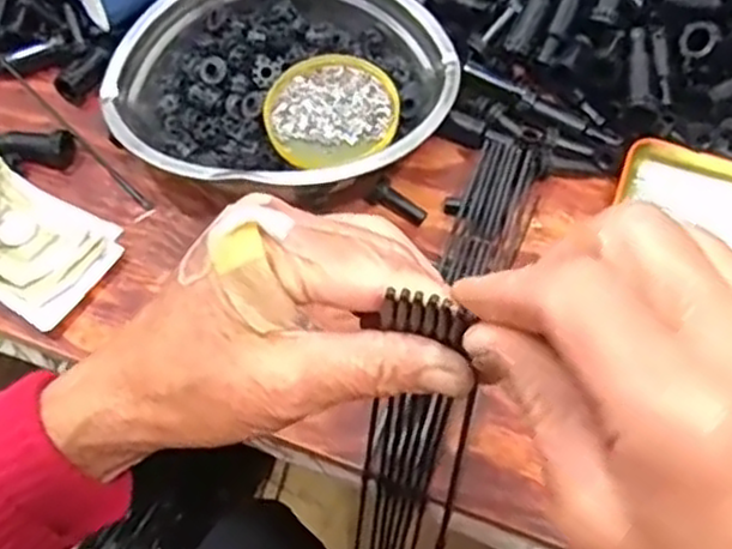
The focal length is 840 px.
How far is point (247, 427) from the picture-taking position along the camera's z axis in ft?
0.906

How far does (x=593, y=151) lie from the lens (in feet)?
1.815

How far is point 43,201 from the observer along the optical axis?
53.4 centimetres

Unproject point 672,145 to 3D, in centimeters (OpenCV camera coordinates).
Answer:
(19.4, -8.3, 54.8)

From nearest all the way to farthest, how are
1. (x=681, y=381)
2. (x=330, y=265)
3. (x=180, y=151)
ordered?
1. (x=681, y=381)
2. (x=330, y=265)
3. (x=180, y=151)

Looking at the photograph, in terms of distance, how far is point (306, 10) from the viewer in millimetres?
603

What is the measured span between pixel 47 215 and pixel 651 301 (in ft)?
1.377

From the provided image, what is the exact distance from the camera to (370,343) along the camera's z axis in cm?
27.8

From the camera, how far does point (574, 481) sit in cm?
22.9

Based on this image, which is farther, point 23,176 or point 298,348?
point 23,176

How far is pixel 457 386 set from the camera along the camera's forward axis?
0.280 m

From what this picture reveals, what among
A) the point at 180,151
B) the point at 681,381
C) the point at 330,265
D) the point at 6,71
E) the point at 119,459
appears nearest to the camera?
the point at 681,381

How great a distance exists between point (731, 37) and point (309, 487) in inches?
35.03

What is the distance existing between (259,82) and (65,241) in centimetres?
16.8

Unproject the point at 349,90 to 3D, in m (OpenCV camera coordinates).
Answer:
(-0.011, -0.121, 0.545)

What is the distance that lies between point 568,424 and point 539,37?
1.316ft

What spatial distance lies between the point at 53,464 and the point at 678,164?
432 millimetres

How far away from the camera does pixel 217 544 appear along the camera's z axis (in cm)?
69.5

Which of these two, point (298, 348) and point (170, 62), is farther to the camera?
point (170, 62)

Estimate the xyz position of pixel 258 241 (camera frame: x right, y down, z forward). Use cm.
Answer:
(-3.4, -1.1, 26.4)

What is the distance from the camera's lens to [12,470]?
0.278 m

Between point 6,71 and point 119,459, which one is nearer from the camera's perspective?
point 119,459
